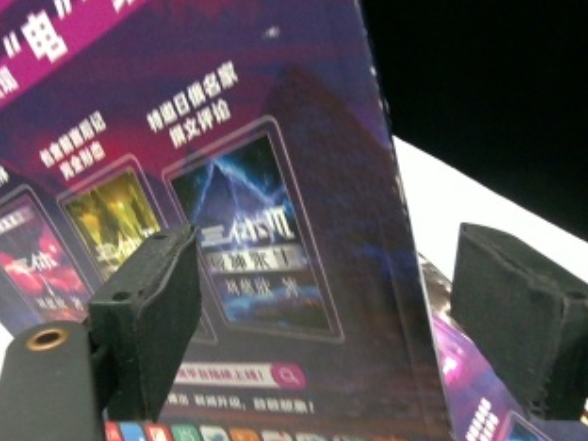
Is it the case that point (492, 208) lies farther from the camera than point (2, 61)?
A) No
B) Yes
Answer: B) Yes
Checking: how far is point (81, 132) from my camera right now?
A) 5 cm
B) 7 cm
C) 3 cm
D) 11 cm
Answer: D) 11 cm
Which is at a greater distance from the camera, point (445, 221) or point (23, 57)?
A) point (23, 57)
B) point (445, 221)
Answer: B) point (445, 221)
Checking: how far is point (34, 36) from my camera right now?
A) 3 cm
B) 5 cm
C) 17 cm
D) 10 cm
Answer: D) 10 cm
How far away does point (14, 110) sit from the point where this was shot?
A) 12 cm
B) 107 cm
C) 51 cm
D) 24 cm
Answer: A) 12 cm
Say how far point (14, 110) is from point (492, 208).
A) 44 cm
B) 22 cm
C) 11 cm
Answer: A) 44 cm
